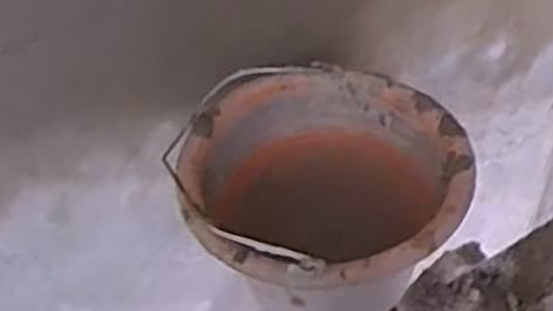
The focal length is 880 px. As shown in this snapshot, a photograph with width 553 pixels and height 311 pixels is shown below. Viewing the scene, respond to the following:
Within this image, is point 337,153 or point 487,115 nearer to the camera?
point 337,153

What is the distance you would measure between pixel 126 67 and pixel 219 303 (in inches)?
21.46

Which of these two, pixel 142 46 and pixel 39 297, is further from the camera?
pixel 39 297

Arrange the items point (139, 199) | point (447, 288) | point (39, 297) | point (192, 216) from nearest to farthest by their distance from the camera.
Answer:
1. point (192, 216)
2. point (447, 288)
3. point (139, 199)
4. point (39, 297)

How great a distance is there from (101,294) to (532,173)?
2.084 ft

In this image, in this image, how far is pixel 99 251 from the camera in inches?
45.10

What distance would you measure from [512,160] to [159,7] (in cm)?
58.3

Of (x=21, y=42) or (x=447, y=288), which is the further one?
(x=447, y=288)

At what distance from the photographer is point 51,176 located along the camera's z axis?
0.97 m

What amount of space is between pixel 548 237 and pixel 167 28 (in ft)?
1.60

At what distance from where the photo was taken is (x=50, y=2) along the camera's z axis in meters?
0.81

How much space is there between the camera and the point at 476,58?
3.308 feet

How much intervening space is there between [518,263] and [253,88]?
363 millimetres

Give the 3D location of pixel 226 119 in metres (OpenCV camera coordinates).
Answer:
(-0.047, -0.034, 0.840)

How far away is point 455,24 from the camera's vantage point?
3.129 ft

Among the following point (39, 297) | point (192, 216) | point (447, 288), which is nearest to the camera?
point (192, 216)

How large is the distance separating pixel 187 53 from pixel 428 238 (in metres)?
0.32

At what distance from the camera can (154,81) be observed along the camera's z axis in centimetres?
90.7

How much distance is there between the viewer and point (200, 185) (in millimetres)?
839

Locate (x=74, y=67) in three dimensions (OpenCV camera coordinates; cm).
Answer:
(-19.7, -8.5, 87.3)

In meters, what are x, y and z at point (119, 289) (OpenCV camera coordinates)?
(-0.220, 0.188, 1.240)

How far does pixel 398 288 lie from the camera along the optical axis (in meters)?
0.80

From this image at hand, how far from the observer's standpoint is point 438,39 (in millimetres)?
967
